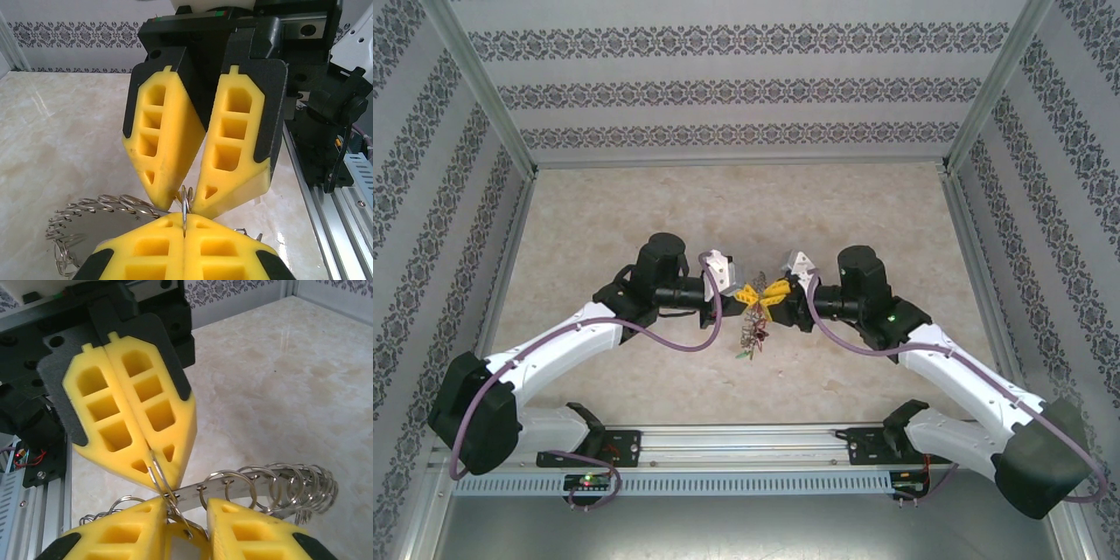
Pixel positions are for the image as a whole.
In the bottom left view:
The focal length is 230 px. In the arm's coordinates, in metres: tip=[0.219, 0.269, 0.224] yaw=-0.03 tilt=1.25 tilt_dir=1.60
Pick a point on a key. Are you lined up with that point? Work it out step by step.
Key: pixel (192, 543)
Spot straight below the gripper: (189, 511)
Gap right in the picture ≈ 0.000 m
Gap up in the picture ≈ -0.010 m
Picture right, in the arm's axes = (cos(yaw), sin(yaw)) = (cos(-0.03), sin(-0.03)) = (1.000, -0.030)
Picture up, in the arm's axes = (-sin(yaw), cos(yaw)) = (0.030, 1.000)
Move = gap right × picture right + gap up × picture up = 0.000 × (1.000, -0.030) + (-0.010) × (0.030, 1.000) = (0.000, -0.010) m
Target = tip + move = (0.219, 0.269) + (0.000, -0.010) = (0.219, 0.259) m
Length of the move = √(0.000² + (-0.010)²) = 0.010 m
Lined up (within 0.02 m)? 0.010 < 0.02, so yes
